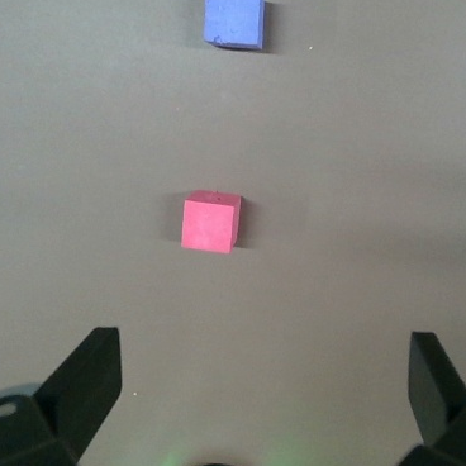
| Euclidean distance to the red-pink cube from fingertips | 43.2 cm. |
